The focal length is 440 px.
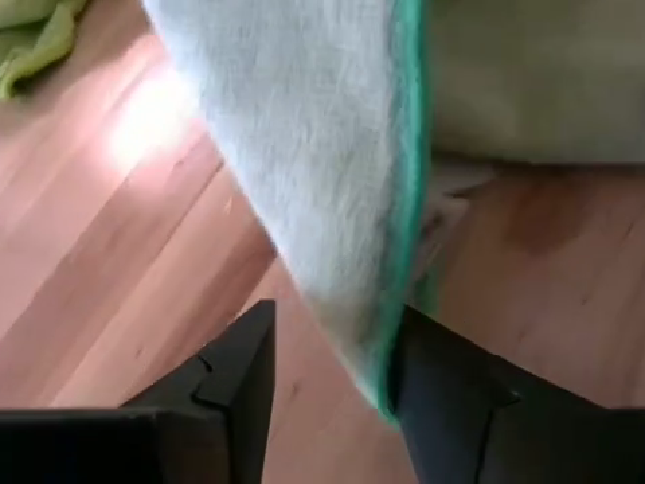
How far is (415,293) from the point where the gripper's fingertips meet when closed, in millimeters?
27

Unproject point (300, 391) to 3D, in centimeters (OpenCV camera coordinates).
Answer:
(-0.6, 4.2, 12.1)

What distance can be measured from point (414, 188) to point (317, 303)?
0.034 meters

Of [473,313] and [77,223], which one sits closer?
[473,313]

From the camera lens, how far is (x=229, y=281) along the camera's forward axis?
0.144 metres

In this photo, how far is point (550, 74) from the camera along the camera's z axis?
13.0cm

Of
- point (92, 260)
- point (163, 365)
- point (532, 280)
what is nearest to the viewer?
point (532, 280)

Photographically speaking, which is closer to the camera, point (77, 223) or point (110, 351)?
point (110, 351)

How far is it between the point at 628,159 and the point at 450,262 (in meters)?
0.055

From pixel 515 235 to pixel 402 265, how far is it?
48 millimetres

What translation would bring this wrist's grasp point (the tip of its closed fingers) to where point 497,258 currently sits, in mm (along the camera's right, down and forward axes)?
(44, -15, 11)

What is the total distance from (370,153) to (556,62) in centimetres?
7.7

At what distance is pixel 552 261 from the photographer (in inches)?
4.59

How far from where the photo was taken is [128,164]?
0.613ft

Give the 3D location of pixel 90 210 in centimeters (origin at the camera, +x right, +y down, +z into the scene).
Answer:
(-10.0, -1.4, 18.2)

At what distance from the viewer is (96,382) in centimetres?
14.3

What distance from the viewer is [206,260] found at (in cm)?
15.1

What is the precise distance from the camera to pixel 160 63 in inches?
8.36

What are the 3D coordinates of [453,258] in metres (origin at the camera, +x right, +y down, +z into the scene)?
(0.037, 0.005, 0.125)

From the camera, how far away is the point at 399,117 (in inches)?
3.45

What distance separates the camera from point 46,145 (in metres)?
0.214

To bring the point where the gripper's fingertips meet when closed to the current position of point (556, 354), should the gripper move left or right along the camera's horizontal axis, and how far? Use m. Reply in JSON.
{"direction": "right", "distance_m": 0.053}

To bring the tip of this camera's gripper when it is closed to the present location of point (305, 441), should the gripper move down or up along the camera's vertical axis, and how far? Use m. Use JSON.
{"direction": "down", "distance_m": 0.033}

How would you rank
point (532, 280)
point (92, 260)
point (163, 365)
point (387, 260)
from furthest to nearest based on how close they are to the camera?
point (92, 260), point (163, 365), point (532, 280), point (387, 260)

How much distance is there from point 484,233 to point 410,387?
57 millimetres

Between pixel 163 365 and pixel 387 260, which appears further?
pixel 163 365

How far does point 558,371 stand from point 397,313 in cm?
4.4
